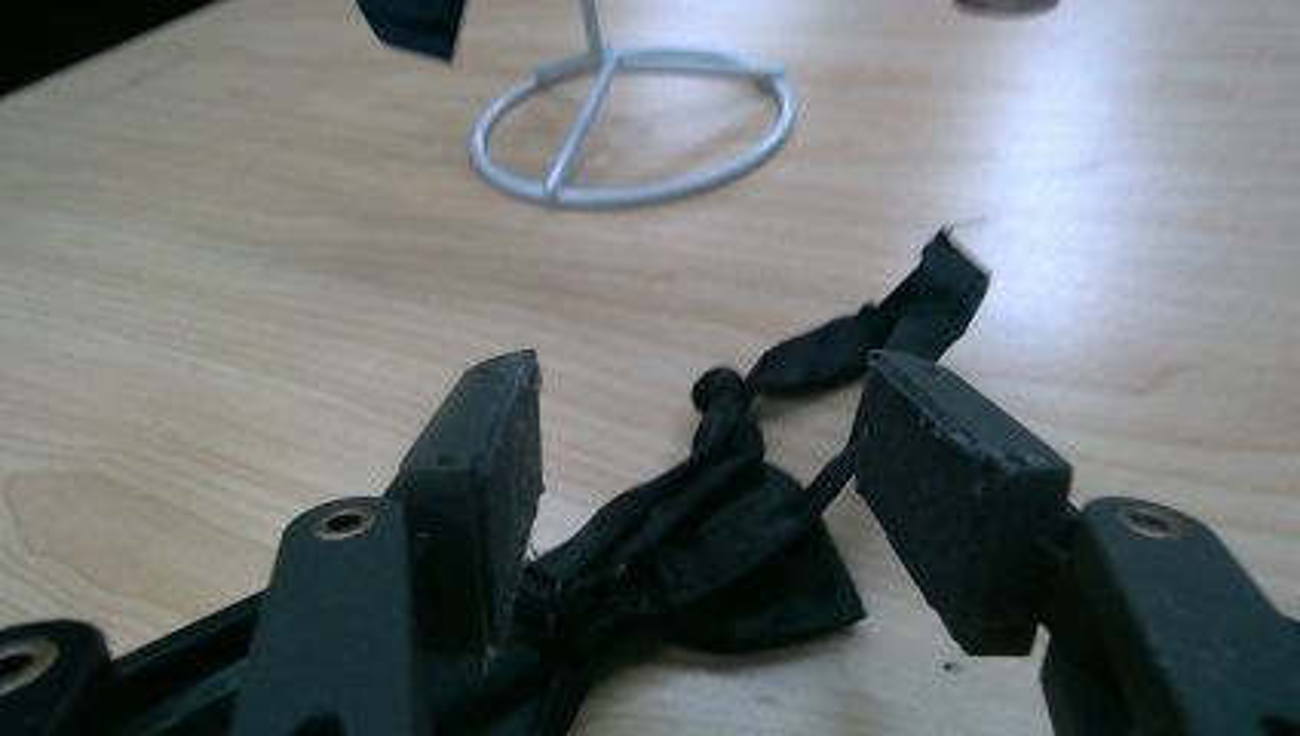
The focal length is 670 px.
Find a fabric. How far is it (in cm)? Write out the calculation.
Pixel: (700, 565)
Edges: (676, 467), (845, 623)
Apparent size = √((845 - 676)² + (623 - 467)²) = 230 px
True size ≈ 4.3 cm
Depth = focal length · true size / apparent size = 670 · 4.3 / 230 = 12.5 cm
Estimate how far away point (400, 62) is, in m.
0.37
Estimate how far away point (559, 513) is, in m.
0.15
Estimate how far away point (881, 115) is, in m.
0.27
